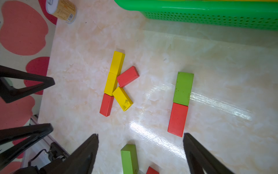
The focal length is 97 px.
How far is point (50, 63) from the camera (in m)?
0.437
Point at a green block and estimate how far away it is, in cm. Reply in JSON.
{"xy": [183, 89], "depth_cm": 19.6}
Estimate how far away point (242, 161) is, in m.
0.183
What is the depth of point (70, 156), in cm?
6.8
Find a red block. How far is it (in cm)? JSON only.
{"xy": [178, 119], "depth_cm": 19.9}
